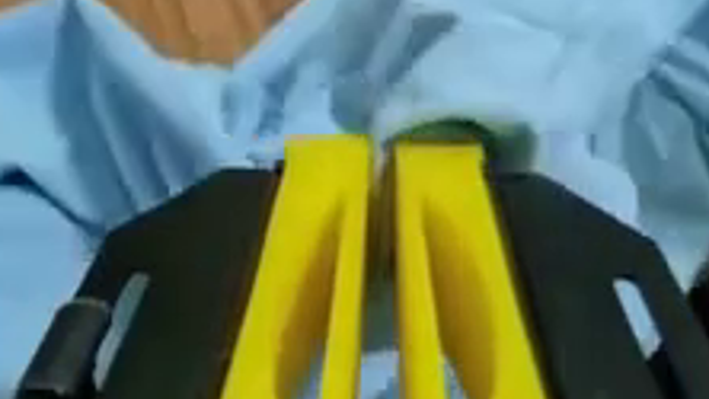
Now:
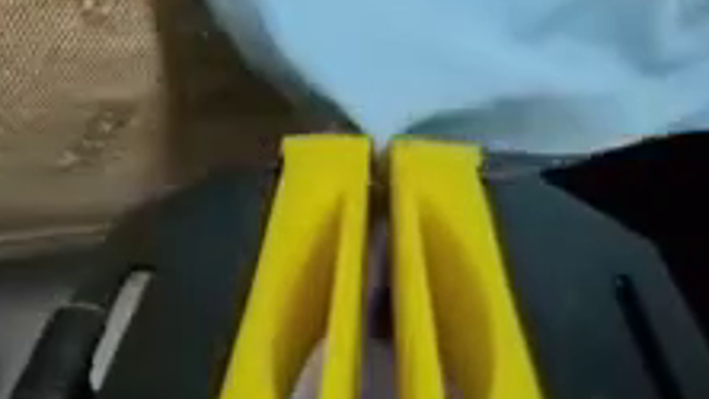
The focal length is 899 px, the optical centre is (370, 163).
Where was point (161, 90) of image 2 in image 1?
out of view
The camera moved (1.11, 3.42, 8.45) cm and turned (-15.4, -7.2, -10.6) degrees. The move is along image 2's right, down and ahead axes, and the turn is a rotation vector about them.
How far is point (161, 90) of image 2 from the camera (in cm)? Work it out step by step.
In image 1: out of view, so can't triangulate
Depth by eye ≈ 20.5 cm
